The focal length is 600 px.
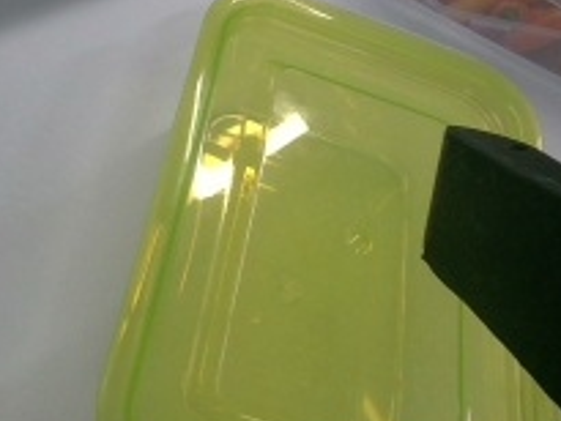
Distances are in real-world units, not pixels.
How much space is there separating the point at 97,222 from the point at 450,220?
0.11 m

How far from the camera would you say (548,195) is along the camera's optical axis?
9.1 cm

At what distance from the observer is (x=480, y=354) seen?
0.22 meters

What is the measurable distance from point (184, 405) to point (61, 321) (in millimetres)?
43

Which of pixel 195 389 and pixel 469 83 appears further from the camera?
pixel 469 83

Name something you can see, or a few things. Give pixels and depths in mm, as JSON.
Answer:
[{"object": "yellow-green plastic container", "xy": [310, 285], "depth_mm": 204}]

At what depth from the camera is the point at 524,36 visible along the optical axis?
28.0 cm

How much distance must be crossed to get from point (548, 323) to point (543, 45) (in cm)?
22.1

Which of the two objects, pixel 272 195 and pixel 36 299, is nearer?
pixel 36 299

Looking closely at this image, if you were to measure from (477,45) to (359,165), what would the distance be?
0.335 ft

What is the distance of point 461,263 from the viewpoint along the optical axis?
0.11m

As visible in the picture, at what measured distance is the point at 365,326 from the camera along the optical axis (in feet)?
0.68

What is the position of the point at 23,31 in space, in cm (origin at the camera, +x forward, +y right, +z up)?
(20.0, -9.3, 6.5)

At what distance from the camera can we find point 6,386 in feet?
0.51

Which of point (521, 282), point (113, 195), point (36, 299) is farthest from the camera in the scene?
point (113, 195)

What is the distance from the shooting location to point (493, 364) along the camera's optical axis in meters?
0.22

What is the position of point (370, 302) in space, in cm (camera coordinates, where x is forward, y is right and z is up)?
(21.1, 2.9, -3.0)

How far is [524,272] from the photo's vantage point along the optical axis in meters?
0.10
